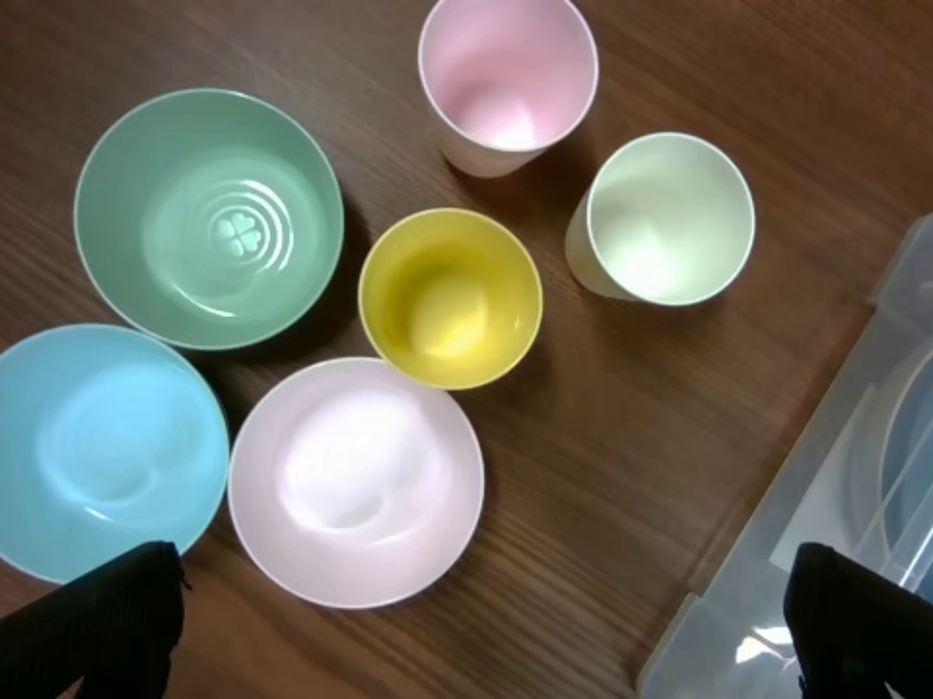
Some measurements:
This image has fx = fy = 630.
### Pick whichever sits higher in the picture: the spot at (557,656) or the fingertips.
the fingertips

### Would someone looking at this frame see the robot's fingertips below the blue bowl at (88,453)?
yes

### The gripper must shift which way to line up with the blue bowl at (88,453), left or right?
left

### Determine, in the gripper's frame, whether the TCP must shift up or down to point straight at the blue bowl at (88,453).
down

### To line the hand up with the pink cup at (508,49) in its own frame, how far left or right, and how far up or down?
right by 0.010 m; up by 0.069 m

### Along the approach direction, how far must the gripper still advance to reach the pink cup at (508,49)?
0.281 m

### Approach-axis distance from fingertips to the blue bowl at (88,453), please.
0.198 m

